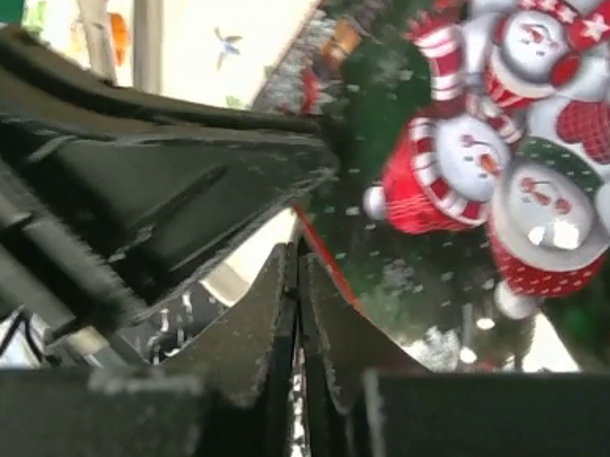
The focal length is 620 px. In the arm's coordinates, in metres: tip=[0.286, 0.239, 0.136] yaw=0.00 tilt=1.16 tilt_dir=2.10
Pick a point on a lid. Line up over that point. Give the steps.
Lid: at (580, 115)
Spot straight below the gripper: (436, 253)
Offset right in the image ≈ 0.043 m
Offset up in the image ≈ 0.036 m
Image right, in the arm's axes = (cos(yaw), sin(yaw)) = (cos(0.00), sin(0.00)) = (1.000, 0.000)
Image up, in the arm's axes = (-sin(yaw), cos(yaw)) = (0.000, 1.000)
Move = offset right · image right + offset up · image up = 0.043 · (1.000, 0.000) + 0.036 · (0.000, 1.000) = (0.043, 0.036) m
New position = tip + move = (0.286, 0.239) + (0.043, 0.036) = (0.329, 0.275) m
Length of the move = √(0.043² + 0.036²) = 0.056 m
Lined up to begin with (within 0.02 m)? 0.056 ≥ 0.02, so no
